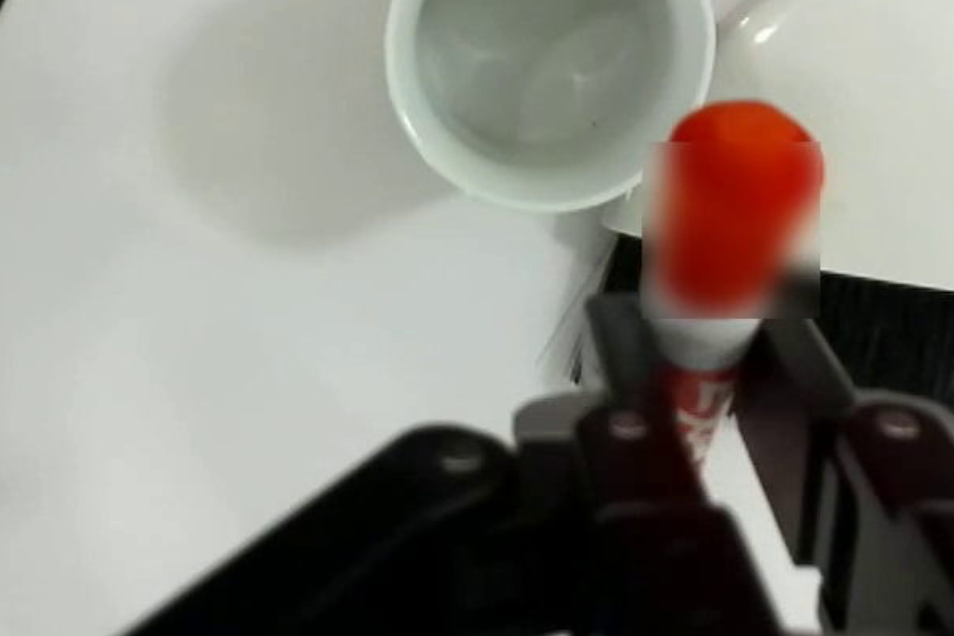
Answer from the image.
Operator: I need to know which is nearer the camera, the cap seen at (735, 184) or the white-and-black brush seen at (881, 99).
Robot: the cap
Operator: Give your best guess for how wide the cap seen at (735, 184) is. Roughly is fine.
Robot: 18 mm
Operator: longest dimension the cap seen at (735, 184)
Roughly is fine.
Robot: 28 mm
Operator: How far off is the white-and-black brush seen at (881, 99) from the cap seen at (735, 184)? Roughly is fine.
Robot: 306 mm
